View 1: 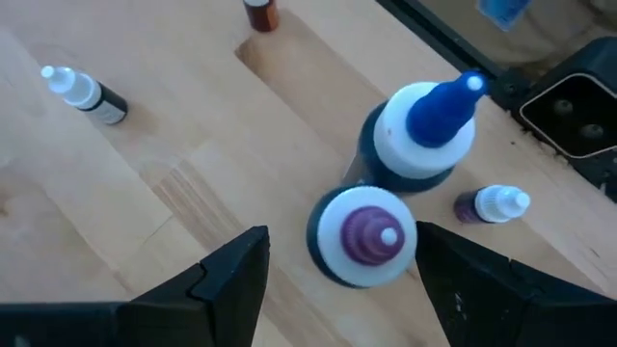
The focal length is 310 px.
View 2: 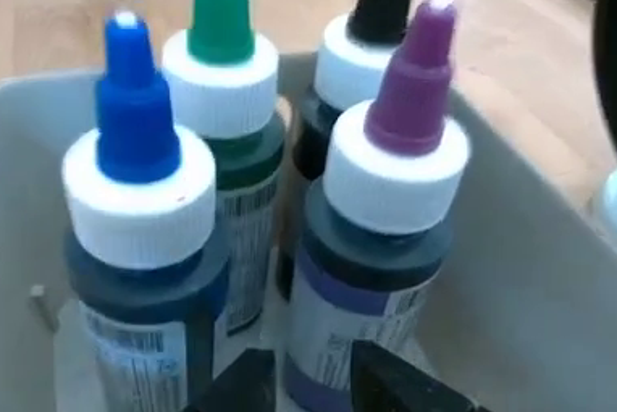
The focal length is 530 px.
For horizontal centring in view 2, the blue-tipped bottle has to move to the right.
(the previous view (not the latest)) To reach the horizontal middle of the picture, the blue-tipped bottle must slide left.
